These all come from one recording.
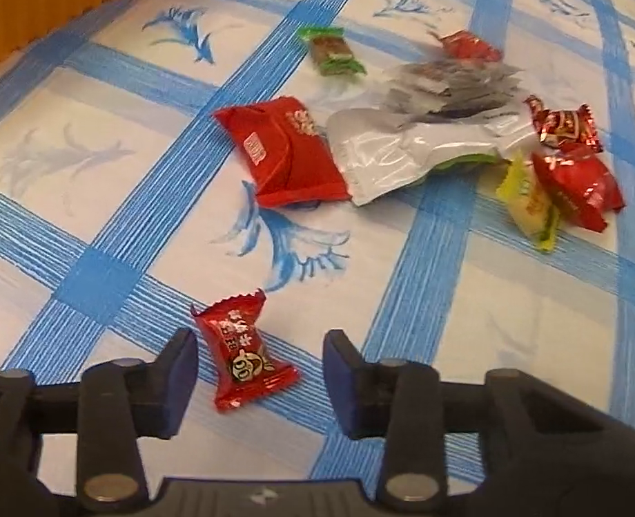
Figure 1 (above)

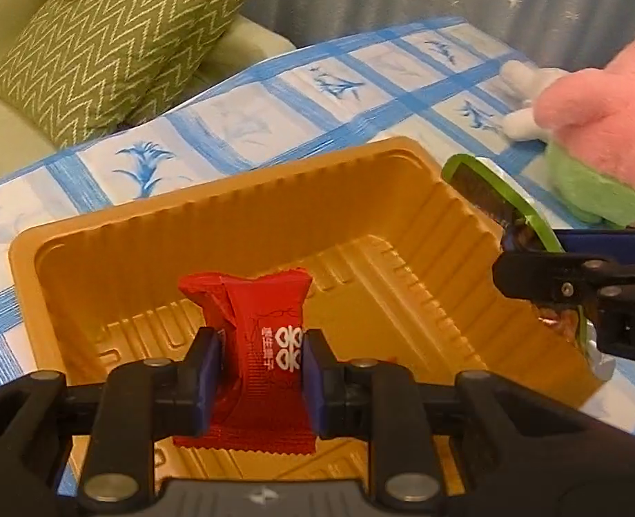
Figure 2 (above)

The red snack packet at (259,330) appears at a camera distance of 0.151 m.
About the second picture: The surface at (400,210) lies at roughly 0.362 m from the camera.
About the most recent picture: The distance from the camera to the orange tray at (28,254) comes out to 0.225 m.
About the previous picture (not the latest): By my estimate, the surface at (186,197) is 0.221 m from the camera.
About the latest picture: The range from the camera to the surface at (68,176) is 0.348 m.
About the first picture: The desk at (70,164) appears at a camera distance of 0.219 m.
